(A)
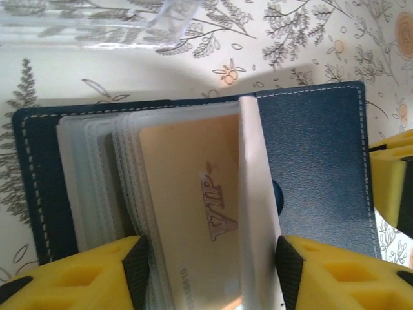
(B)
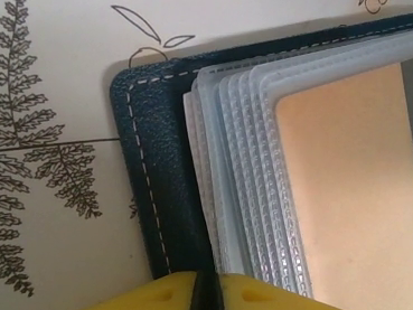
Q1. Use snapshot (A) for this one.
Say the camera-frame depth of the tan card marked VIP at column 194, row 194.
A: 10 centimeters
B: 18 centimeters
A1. A

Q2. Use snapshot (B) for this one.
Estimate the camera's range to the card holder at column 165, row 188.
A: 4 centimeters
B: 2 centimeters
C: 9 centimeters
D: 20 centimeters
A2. C

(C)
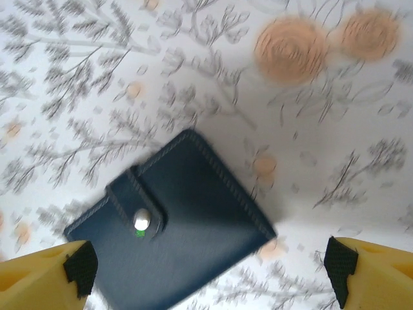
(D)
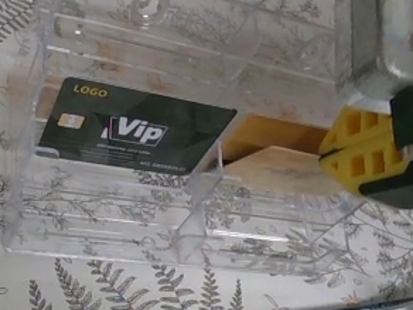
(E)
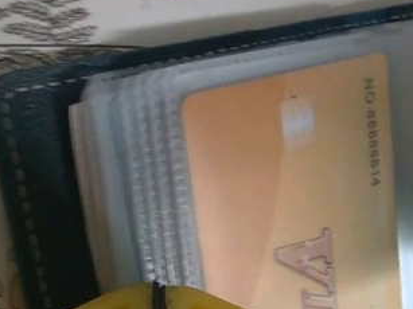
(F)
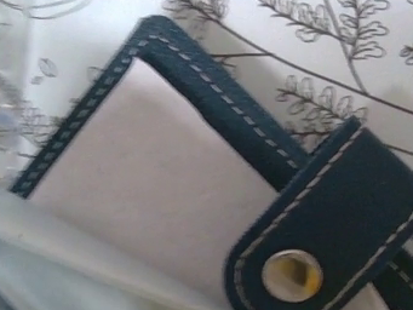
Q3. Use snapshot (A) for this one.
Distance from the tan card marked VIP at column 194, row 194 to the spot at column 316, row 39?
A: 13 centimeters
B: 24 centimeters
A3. A

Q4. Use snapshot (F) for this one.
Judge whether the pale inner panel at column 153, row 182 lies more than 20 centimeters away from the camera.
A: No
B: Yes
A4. A

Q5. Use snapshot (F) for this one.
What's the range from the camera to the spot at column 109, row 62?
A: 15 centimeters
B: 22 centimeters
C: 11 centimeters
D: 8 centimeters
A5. C

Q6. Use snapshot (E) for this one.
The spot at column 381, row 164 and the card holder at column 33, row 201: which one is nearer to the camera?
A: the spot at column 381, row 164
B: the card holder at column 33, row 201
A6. B

